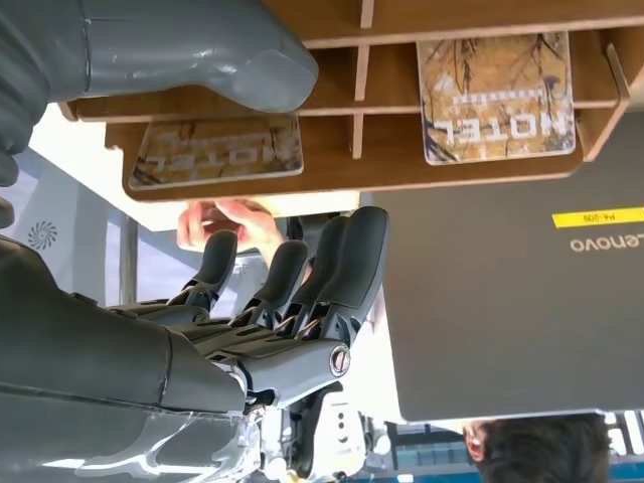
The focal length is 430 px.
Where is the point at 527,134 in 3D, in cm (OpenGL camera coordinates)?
(7.5, 3.9, -16.0)

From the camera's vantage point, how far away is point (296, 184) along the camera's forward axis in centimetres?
17.7

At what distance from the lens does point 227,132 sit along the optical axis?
0.492ft

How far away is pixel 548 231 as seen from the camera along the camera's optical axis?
352 mm

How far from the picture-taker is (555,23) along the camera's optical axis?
14.2cm

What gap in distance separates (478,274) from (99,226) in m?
1.413

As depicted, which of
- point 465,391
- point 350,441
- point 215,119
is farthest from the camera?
point 350,441

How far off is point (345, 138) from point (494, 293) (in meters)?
0.207

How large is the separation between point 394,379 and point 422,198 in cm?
15.5

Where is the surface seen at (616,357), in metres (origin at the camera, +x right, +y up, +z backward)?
(0.203, -0.080, -0.302)

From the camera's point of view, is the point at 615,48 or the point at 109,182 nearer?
the point at 615,48

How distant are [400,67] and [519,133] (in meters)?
0.050

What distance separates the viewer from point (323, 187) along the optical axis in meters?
0.177

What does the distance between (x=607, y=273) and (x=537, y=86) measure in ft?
0.768

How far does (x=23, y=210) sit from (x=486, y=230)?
1411 millimetres

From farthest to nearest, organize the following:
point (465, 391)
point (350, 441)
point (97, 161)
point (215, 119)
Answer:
point (350, 441) > point (97, 161) > point (465, 391) > point (215, 119)

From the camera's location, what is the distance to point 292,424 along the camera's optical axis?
2.006 metres

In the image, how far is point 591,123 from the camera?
0.183m

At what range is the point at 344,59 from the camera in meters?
0.162

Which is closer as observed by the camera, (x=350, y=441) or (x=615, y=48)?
(x=615, y=48)

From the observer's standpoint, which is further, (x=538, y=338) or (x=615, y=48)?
(x=538, y=338)

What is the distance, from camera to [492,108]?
0.160 meters

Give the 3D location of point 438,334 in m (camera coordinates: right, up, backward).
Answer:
(0.085, -0.068, -0.320)
